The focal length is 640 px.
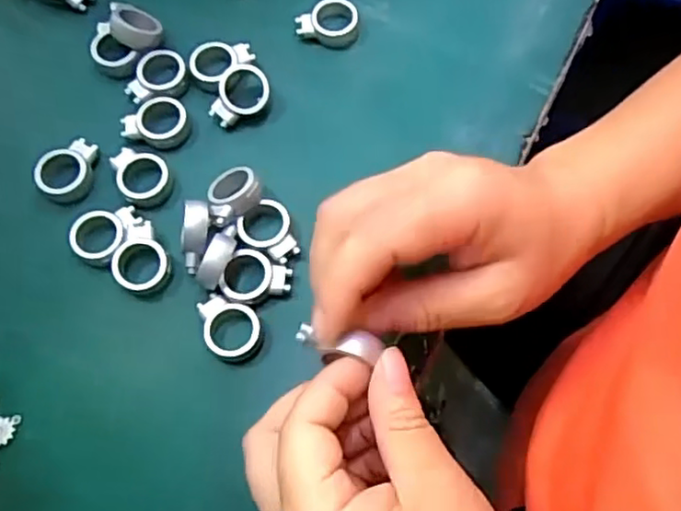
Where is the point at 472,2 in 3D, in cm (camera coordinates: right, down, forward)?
(7.7, -14.7, 37.8)

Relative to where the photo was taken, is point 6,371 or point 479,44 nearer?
point 6,371

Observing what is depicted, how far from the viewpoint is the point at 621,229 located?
26.8cm

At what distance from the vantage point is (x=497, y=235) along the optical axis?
22.7 cm

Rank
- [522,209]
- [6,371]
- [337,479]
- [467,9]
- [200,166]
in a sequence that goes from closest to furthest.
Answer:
[337,479], [522,209], [6,371], [200,166], [467,9]

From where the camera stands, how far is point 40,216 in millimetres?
338

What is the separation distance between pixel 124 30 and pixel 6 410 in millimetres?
200

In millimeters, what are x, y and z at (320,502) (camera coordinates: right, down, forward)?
(-6, 76, 195)

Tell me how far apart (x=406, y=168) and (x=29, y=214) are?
8.21 inches

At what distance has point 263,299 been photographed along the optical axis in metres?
0.306

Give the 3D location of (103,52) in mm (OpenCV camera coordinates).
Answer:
(-128, -110, 362)

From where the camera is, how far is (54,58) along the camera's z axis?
1.230 feet

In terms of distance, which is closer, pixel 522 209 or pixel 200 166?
pixel 522 209

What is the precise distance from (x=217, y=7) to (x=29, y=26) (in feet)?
0.356

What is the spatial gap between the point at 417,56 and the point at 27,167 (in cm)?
21.9

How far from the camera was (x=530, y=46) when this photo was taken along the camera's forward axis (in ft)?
1.193

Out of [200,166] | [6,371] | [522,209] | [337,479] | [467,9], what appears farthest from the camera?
[467,9]

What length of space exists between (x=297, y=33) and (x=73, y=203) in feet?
0.494

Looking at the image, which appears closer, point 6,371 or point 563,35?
point 6,371

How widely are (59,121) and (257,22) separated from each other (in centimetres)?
12.0

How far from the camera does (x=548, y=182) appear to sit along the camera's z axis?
251 mm

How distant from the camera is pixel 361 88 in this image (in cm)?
35.8

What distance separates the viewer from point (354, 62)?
0.363 m
